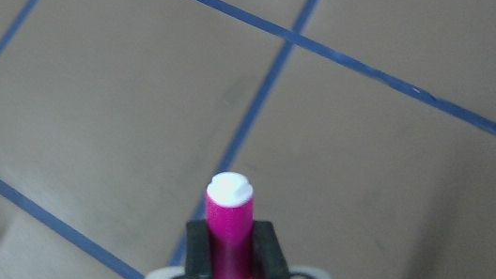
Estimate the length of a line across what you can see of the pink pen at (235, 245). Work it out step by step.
Real size ~ 1.4 cm
Endpoints: (210, 245), (251, 245)
Apparent size = 251 - 210 = 41 px
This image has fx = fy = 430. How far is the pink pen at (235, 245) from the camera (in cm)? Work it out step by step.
Distance from the camera = focal length * real size / apparent size = 430 * 1.4 / 41 = 14.7 cm
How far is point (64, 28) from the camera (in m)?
0.42
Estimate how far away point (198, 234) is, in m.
0.15
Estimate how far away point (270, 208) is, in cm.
34.3
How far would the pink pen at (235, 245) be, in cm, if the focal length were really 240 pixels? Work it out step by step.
Distance from the camera = focal length * real size / apparent size = 240 * 1.4 / 41 = 8.2 cm
